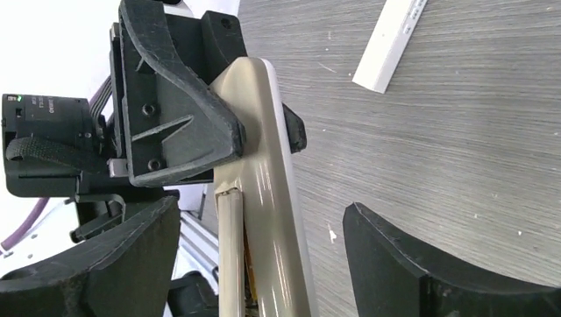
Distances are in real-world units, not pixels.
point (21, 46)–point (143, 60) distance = 49.7 cm
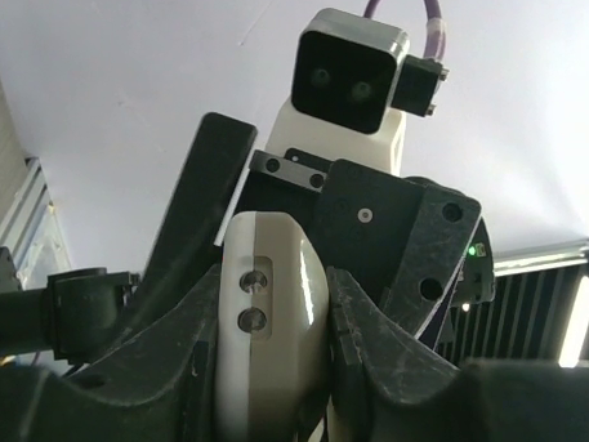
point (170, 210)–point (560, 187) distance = 92.3 cm
